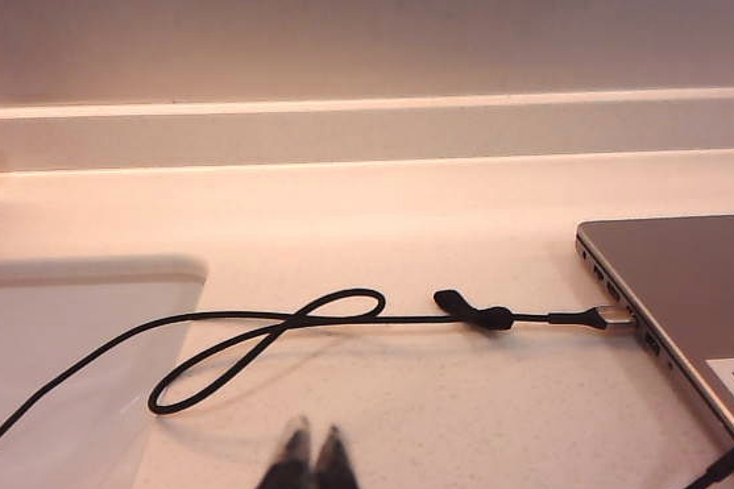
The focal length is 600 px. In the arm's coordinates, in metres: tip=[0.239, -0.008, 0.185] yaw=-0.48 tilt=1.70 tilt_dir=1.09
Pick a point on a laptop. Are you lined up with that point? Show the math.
Laptop: at (697, 278)
Spot straight below the gripper: below the picture
Gap right in the picture ≈ 0.172 m
Gap up in the picture ≈ 0.203 m
Picture right, in the arm's axes = (cos(yaw), sin(yaw)) = (cos(-0.48), sin(-0.48)) = (0.887, -0.462)
Picture up, in the arm's axes = (-sin(yaw), cos(yaw)) = (0.462, 0.887)
Move = gap right × picture right + gap up × picture up = 0.172 × (0.887, -0.462) + 0.203 × (0.462, 0.887) = (0.246, 0.101) m
Target = tip + move = (0.239, -0.008) + (0.246, 0.101) = (0.485, 0.093) m
Distance to move = √(0.246² + 0.101²) = 0.266 m
Lined up (within 0.02 m)? 0.266 ≥ 0.02, so no
